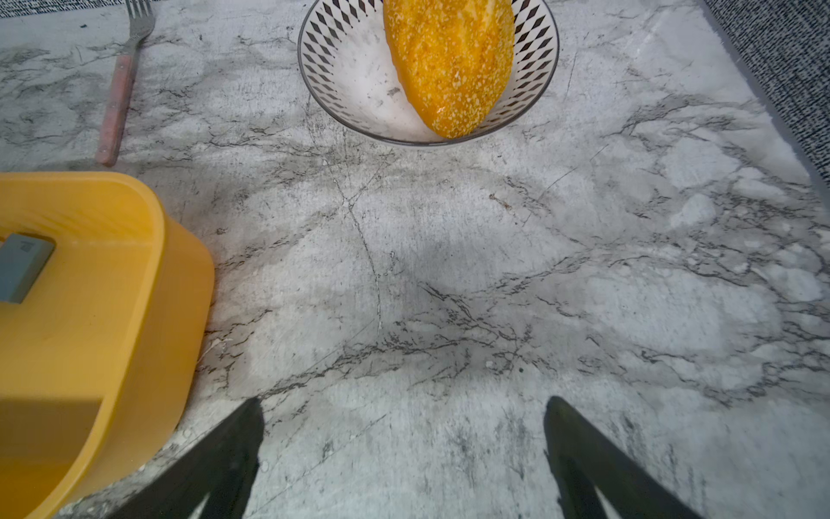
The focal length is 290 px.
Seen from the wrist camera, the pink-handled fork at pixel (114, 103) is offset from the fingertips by 28 centimetres left.
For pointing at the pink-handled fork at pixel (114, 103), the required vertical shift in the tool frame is up.
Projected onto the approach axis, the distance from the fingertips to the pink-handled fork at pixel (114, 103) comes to 24 centimetres.
